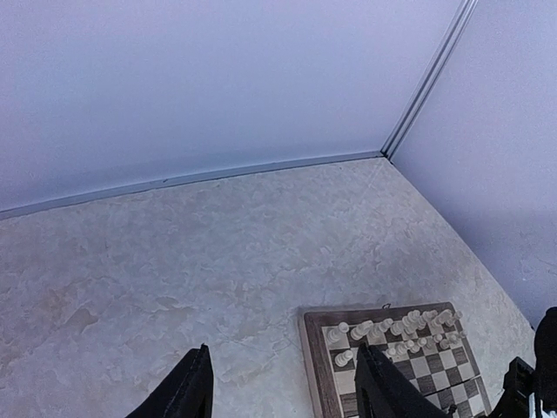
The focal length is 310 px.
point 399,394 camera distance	0.062 m
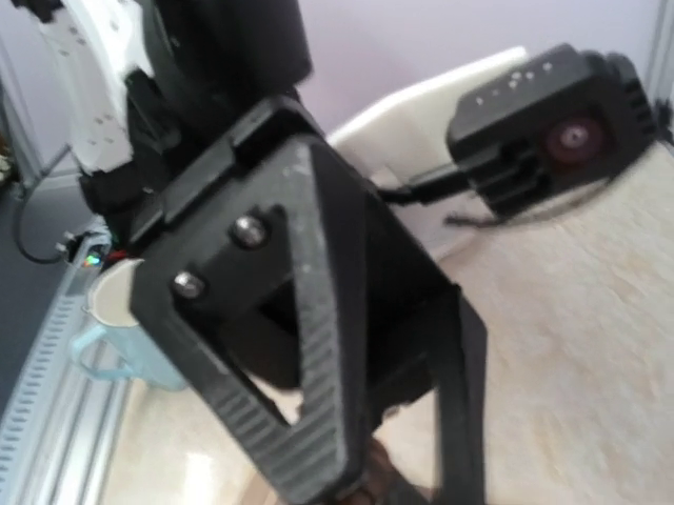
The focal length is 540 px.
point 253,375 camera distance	0.161 m
